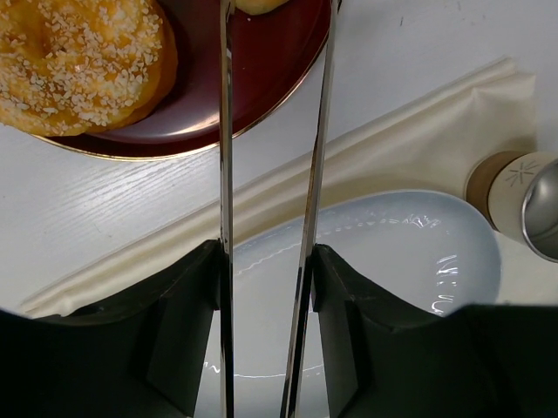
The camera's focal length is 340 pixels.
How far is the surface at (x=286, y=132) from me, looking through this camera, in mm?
278mm
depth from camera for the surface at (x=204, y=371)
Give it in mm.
311mm
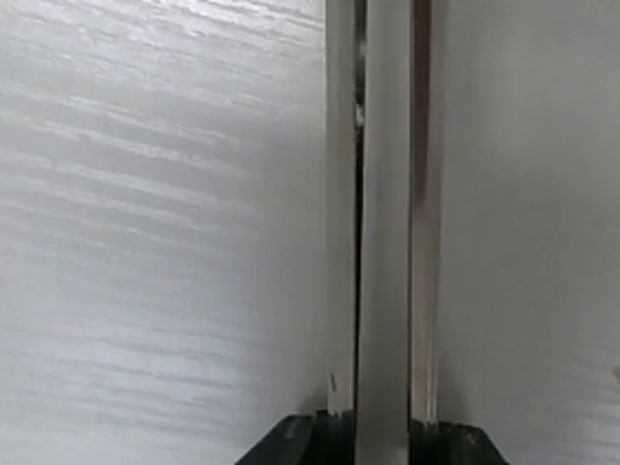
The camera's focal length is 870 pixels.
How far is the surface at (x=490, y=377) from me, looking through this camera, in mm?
143mm
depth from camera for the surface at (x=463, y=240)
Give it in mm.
136mm
